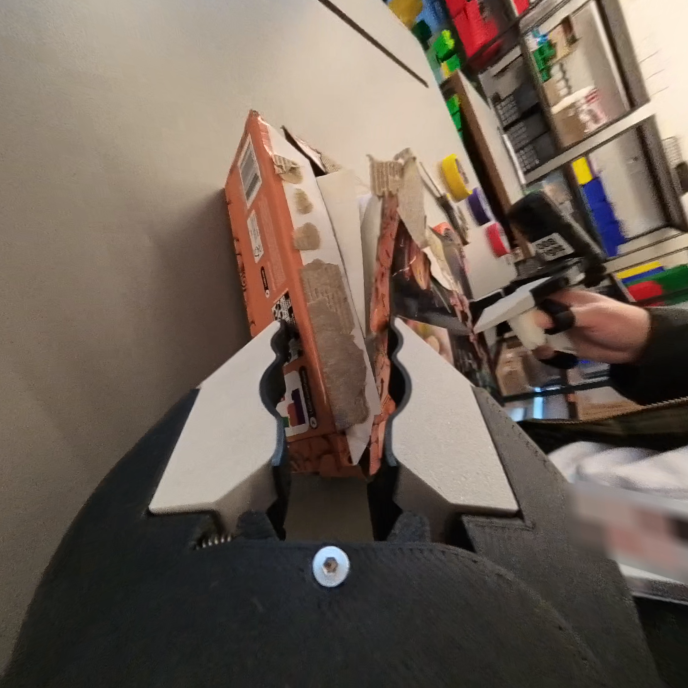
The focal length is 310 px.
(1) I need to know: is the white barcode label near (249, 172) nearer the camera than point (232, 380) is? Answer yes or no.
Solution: no
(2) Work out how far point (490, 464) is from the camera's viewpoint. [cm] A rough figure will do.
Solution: about 7 centimeters
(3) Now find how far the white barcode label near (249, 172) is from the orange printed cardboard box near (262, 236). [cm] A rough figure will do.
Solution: about 4 centimeters
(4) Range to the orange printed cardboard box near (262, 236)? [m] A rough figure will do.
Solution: about 0.17 meters
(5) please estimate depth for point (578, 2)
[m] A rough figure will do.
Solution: about 3.35 meters
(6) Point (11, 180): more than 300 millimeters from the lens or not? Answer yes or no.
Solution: no
